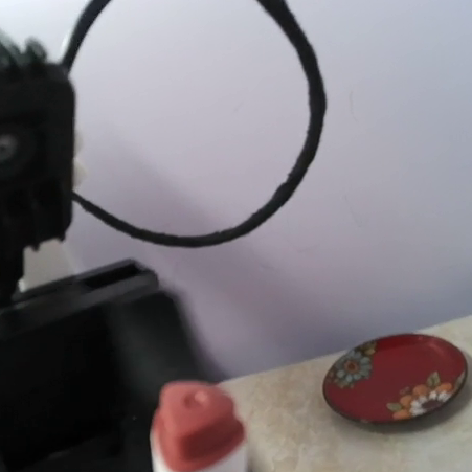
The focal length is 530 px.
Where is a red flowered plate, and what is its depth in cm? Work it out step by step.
Location: (397, 377)
Edge pixels: (322, 390), (467, 366)
Apparent size = √((467 − 322)² + (390 − 366)²) = 147 px
Real size ≈ 16.0 cm
Distance = focal length × real size / apparent size = 530 × 16.0 / 147 = 57.7 cm
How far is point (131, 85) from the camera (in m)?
0.632
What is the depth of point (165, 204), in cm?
68.1
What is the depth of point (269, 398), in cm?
63.4
